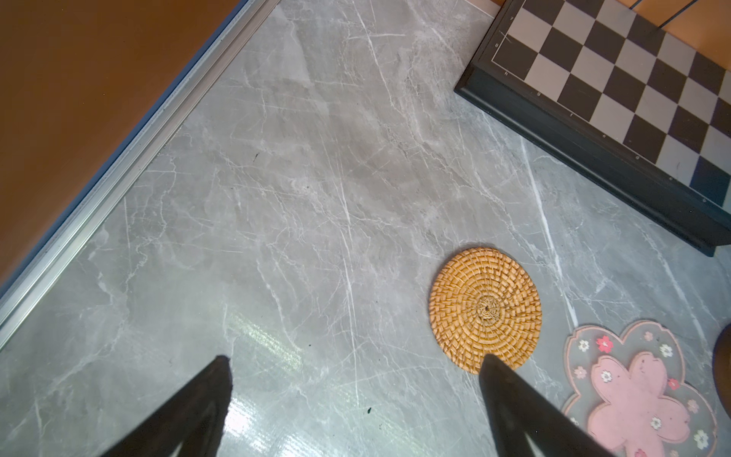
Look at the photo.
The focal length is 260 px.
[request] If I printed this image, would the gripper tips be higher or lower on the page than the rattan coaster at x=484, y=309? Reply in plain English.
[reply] The gripper tips are lower in the image.
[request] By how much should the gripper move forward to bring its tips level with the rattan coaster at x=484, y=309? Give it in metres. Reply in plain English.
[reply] Depth-wise, along the approach, the rattan coaster at x=484, y=309 lies in front of the fingers by 0.117 m.
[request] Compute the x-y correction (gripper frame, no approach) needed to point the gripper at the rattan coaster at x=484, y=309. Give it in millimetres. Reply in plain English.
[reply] The in-plane displacement from the gripper axis to the rattan coaster at x=484, y=309 amounts to 121 mm right and 85 mm down.
